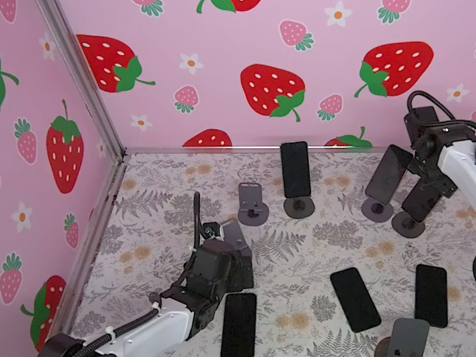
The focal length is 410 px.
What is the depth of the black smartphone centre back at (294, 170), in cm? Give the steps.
True size: about 14.5 cm
Endpoints: (293, 141), (296, 198)
Apparent size = sqrt((296 - 293)^2 + (198 - 141)^2) = 57 px
Distance = focal length * true size / apparent size = 410 * 14.5 / 57 = 104.3 cm
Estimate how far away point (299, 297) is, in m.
0.94
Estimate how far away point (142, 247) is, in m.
1.03
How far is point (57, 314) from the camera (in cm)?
95.9
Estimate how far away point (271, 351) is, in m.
0.86
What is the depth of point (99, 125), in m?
1.16
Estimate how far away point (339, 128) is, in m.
1.22
